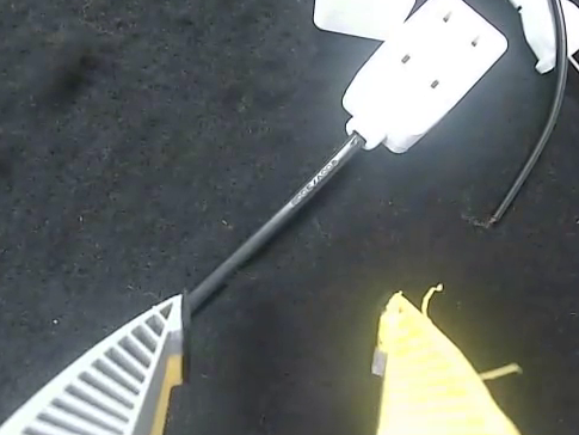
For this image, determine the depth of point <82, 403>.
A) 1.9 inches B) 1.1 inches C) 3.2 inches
C
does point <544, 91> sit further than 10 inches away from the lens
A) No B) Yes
A
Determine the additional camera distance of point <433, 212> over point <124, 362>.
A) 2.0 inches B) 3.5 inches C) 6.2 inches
B
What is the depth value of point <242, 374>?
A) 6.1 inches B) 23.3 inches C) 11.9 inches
A
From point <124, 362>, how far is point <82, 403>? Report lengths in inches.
0.5 inches
